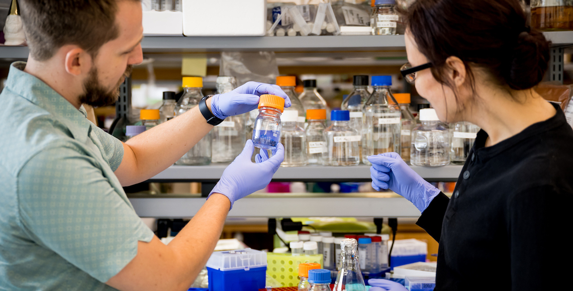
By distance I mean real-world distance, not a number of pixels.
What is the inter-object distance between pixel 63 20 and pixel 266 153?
0.75m

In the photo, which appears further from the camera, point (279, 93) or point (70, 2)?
point (279, 93)

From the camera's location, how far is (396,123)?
5.69 feet

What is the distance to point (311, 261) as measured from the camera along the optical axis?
1668 millimetres

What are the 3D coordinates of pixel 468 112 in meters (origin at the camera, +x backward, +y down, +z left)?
(-1.01, -0.08, -0.43)

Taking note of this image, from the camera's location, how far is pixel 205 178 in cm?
166

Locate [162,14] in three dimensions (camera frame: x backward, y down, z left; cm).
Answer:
(-162, -50, 47)

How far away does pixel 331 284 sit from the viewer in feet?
5.28

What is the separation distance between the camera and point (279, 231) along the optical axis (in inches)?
86.7

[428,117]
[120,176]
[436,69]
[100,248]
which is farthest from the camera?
[428,117]

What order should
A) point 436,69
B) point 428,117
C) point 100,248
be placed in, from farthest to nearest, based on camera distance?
point 428,117 → point 436,69 → point 100,248

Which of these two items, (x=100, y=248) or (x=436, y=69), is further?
(x=436, y=69)

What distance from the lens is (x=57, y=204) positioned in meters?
0.77

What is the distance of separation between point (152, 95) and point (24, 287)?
3546 mm

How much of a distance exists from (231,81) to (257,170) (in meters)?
0.67

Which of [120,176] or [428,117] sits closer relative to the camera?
[120,176]

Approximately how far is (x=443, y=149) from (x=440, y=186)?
117 centimetres

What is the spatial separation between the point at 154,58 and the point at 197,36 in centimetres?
68

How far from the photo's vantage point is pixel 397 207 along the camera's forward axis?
1698 mm

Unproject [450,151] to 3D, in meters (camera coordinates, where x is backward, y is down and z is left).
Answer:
(-1.85, 0.03, -0.71)

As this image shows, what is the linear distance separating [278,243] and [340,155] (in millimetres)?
610

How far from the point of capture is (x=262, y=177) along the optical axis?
1.28m

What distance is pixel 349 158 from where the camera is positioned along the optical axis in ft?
5.91
